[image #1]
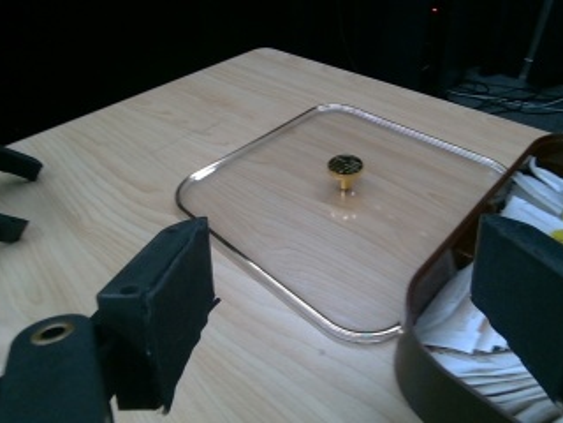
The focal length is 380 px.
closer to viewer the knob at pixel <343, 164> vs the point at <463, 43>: The knob at pixel <343, 164>
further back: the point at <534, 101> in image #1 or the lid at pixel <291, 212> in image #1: The point at <534, 101> in image #1
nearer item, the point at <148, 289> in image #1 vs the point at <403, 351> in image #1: The point at <148, 289> in image #1
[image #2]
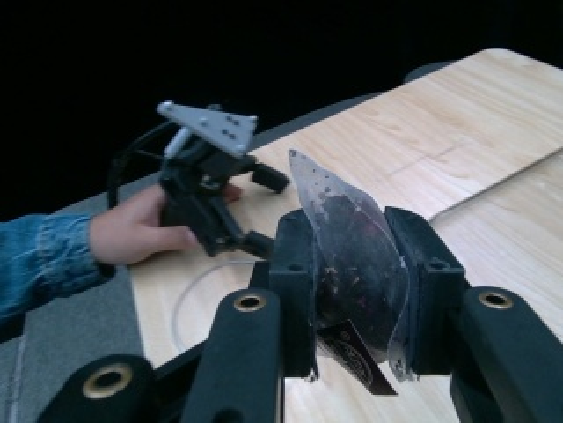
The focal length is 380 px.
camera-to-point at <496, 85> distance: 0.49 metres
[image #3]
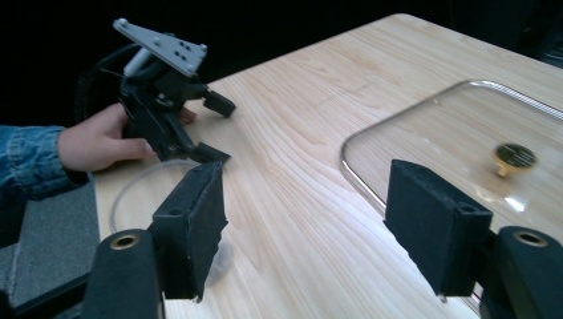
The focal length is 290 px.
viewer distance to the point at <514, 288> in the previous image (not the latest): 0.29 metres
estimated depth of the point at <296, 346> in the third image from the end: 0.25 metres
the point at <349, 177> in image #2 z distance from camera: 0.43 metres
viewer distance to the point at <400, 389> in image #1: 0.22 metres
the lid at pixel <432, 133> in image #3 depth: 0.33 metres
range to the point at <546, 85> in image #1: 1.84 metres
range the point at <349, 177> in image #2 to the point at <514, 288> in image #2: 0.21 metres
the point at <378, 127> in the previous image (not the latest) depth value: 0.49 metres
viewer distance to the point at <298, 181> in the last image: 0.31 metres
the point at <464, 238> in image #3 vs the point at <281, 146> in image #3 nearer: The point at <464, 238> in image #3
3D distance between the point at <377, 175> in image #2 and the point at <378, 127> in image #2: 0.09 metres
